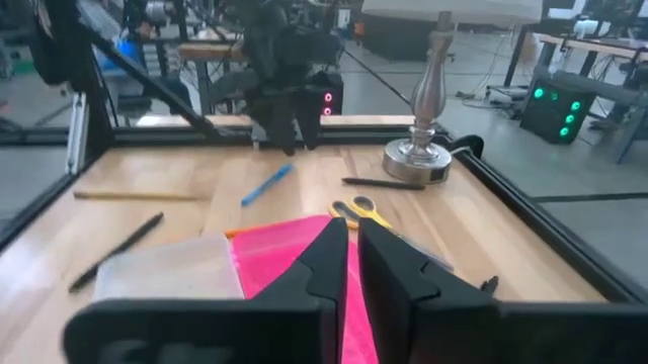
the black pen at (x=86, y=277) approach-axis distance ahead of gripper - 205 millimeters
Vertical end effector aim correction toward the black pen at (x=86, y=277) (wrist cam) - down
the black pen at (x=86, y=277) left-right relation to gripper - left
fingers to the scissors at (x=354, y=210) forward along the approach axis - 354 millimeters
